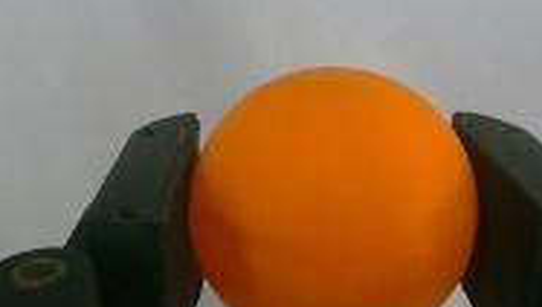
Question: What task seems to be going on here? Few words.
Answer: Gripping an orange ball

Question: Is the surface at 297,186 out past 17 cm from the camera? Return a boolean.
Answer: false

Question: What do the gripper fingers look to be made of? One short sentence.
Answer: They look like dark plastic.

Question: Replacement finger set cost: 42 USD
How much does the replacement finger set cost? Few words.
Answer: 42 USD

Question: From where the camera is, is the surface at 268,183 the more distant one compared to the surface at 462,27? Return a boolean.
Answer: false

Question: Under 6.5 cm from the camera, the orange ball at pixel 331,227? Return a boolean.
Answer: false

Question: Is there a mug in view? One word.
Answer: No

